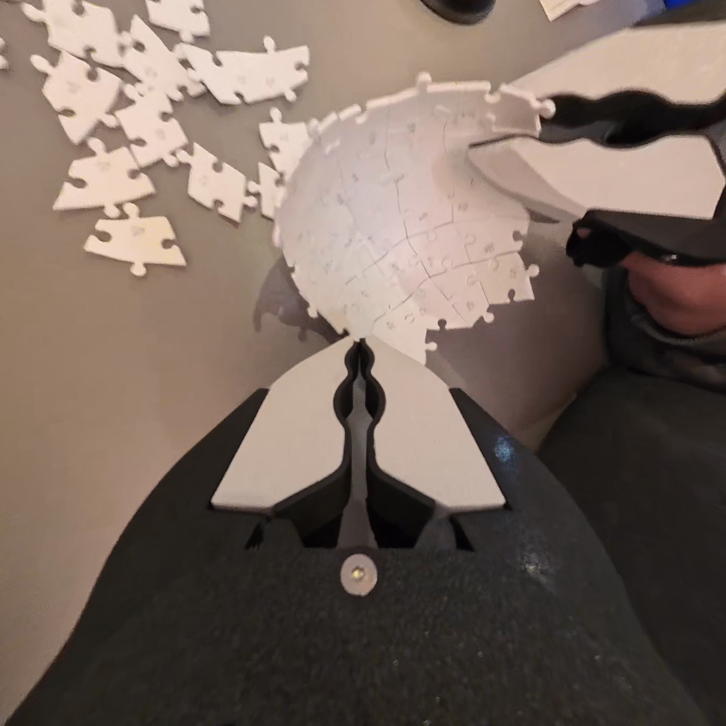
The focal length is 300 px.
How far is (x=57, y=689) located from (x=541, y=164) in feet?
0.607

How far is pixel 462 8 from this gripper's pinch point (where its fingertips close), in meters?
0.262

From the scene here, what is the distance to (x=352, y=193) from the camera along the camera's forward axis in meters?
0.144

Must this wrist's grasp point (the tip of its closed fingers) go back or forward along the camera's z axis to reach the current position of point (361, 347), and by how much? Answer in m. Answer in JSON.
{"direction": "back", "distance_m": 0.025}

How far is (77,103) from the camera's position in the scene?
142 mm

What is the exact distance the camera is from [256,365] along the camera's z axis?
16.7 cm

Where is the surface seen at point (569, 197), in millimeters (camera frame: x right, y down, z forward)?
(82, -66, 121)

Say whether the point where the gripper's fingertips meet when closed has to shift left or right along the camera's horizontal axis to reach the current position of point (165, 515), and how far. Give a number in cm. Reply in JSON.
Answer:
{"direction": "left", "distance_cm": 3.8}

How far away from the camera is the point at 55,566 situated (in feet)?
0.442

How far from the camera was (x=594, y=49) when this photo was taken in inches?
4.43

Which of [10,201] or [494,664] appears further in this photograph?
[10,201]

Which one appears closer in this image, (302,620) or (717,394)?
(302,620)

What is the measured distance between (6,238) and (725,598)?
354mm

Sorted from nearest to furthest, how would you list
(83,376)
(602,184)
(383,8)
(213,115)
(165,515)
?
(165,515), (602,184), (83,376), (213,115), (383,8)

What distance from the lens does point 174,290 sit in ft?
0.508

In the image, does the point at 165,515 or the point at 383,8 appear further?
the point at 383,8

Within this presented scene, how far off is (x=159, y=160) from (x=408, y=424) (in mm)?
181

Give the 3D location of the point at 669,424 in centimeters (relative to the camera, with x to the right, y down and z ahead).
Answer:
(20.1, 4.1, 20.0)

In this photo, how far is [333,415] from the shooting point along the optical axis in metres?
0.085

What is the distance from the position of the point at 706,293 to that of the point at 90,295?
0.300m

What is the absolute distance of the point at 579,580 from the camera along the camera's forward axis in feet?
0.170

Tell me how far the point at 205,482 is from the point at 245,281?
125 millimetres

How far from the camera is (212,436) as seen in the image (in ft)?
0.257

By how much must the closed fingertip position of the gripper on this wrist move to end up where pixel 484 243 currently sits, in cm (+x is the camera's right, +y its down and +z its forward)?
(7.0, -5.8, 2.9)

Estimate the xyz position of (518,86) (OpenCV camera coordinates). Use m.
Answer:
(0.061, -0.110, 0.121)

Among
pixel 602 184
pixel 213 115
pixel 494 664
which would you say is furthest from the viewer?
pixel 213 115

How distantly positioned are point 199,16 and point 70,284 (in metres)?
0.156
